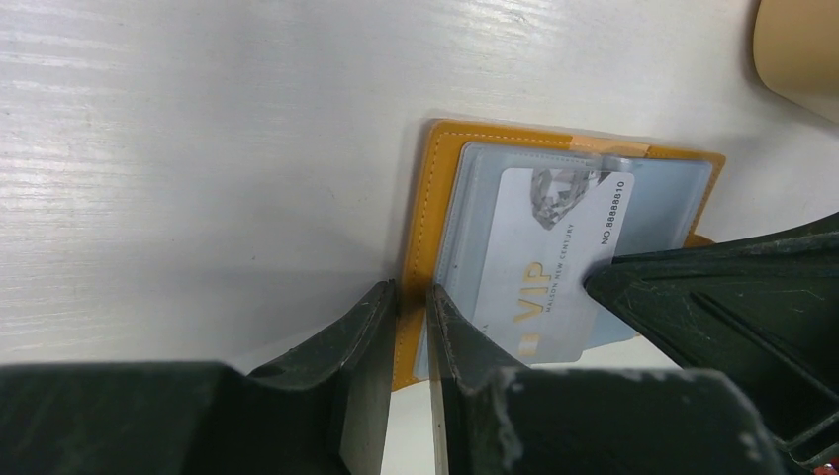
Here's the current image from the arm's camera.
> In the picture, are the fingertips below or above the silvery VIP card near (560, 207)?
Below.
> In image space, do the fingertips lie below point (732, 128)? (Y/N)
Y.
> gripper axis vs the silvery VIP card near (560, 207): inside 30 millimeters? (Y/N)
N.
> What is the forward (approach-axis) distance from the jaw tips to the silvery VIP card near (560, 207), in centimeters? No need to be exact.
3
